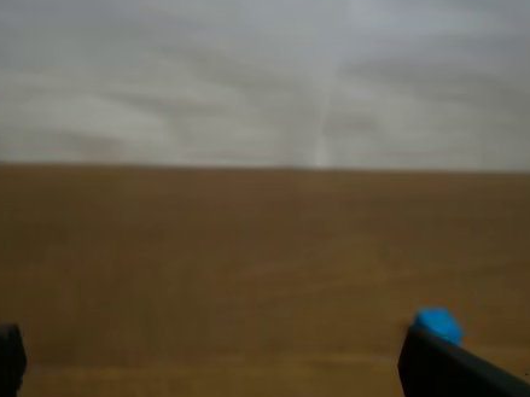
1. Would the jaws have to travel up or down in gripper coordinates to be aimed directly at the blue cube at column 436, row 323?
down
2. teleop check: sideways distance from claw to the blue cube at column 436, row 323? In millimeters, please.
right 180 millimeters
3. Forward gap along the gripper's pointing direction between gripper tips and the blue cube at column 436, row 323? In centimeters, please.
18.9 centimeters
